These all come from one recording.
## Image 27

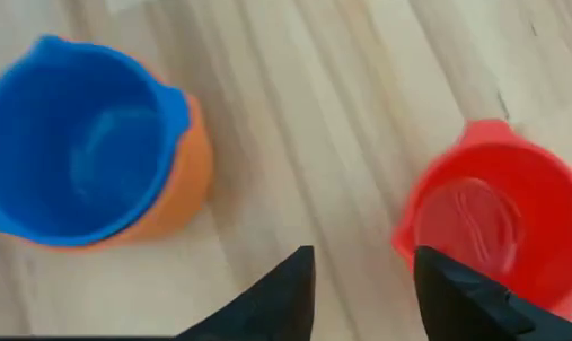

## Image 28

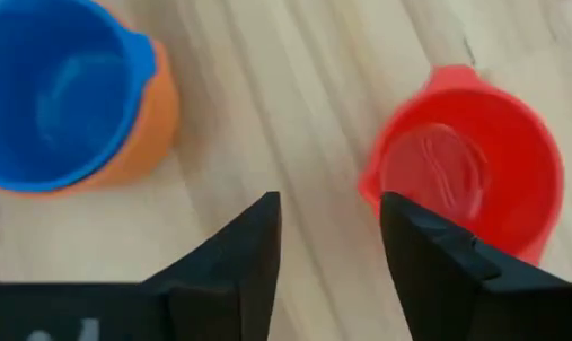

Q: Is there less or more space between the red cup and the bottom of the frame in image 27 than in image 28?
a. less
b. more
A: a
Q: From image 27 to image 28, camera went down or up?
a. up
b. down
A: b
